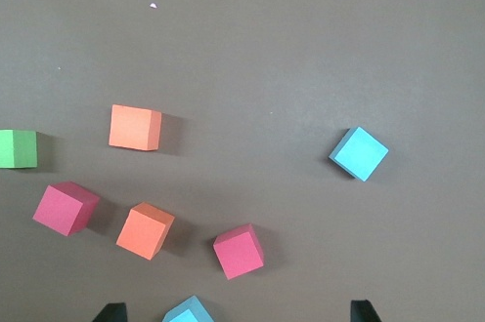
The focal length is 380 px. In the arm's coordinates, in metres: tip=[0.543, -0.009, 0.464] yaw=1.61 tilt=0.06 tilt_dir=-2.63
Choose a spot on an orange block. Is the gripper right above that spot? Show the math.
Orange block: at (147, 225)
Where the gripper would land: (263, 186)
Gap right in the picture ≈ -0.177 m
Gap up in the picture ≈ -0.053 m
Picture right, in the arm's axes = (cos(yaw), sin(yaw)) = (cos(1.61), sin(1.61)) = (-0.039, 0.999)
Picture up, in the arm's axes = (-sin(yaw), cos(yaw)) = (-0.999, -0.039)
Move = gap right · picture right + gap up · picture up = -0.177 · (-0.039, 0.999) + (-0.053) · (-0.999, -0.039) = (0.060, -0.175) m
Goal = tip + move = (0.543, -0.009) + (0.060, -0.175) = (0.603, -0.184) m
Distance to move = √(0.060² + (-0.175)²) = 0.185 m
Lined up (within 0.02 m)? 0.185 ≥ 0.02, so no
